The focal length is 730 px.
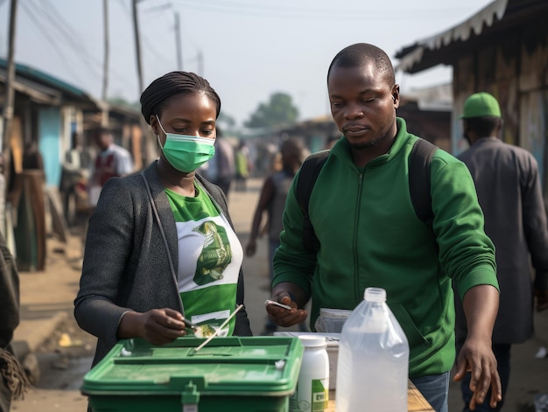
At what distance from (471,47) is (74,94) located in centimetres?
1071

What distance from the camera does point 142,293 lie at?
7.73 feet

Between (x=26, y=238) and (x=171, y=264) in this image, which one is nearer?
(x=171, y=264)

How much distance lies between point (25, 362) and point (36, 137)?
12.5 meters

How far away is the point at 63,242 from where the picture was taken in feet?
43.7

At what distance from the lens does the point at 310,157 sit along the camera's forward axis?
2.65 meters

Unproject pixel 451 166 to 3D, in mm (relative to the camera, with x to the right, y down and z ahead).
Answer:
(568, -126, 2338)

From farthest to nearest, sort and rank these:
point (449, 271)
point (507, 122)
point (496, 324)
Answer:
point (507, 122) → point (496, 324) → point (449, 271)

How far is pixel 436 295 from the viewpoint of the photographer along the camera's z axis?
7.89 ft

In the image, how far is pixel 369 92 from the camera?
2301 mm

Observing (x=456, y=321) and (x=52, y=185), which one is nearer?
(x=456, y=321)

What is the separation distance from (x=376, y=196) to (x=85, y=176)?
14.4m

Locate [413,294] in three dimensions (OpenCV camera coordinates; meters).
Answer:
(0.45, 0.28, 2.35)

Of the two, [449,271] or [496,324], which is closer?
[449,271]

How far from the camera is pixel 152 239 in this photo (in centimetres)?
238

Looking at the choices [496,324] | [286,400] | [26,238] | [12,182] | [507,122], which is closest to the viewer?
[286,400]

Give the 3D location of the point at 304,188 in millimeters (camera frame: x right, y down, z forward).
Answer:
(107, -62, 2594)

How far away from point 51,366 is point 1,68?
10971 mm

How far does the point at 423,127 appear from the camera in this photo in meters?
14.9

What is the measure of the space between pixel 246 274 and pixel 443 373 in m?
8.73

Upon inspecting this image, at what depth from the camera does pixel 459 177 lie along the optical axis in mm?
2311

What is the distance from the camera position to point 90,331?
2254 millimetres

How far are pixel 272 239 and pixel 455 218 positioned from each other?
4.72 meters
